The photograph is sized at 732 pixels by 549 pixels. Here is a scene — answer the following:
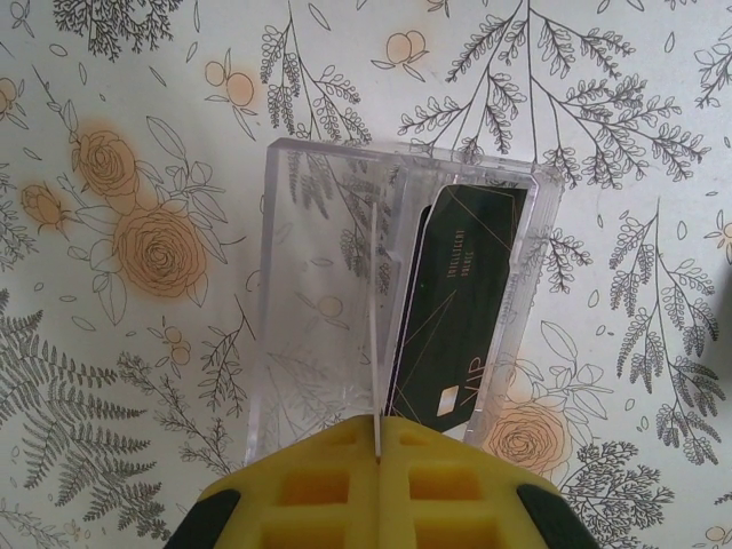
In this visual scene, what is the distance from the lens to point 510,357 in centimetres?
17.8

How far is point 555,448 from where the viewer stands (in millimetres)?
187

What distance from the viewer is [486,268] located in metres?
0.135

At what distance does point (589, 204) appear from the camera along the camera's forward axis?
0.157 meters

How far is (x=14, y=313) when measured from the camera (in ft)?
0.699

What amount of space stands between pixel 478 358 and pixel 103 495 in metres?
0.222

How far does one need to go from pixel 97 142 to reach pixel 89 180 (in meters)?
0.017

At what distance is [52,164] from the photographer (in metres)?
0.186

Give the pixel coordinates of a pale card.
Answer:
(374, 331)

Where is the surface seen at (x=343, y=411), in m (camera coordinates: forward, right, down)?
(0.198, -0.012, 0.060)

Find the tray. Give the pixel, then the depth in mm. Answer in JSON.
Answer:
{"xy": [279, 286], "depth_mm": 186}

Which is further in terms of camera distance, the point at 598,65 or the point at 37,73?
the point at 37,73

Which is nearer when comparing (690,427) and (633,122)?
(633,122)

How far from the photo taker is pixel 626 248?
0.159 m

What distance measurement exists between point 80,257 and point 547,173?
19.8cm

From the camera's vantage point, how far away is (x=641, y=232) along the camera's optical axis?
0.514 ft

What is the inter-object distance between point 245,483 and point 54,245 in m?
0.186

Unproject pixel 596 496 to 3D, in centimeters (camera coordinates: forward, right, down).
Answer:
(19.0, 9.8, 9.6)

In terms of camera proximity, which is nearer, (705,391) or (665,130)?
(665,130)
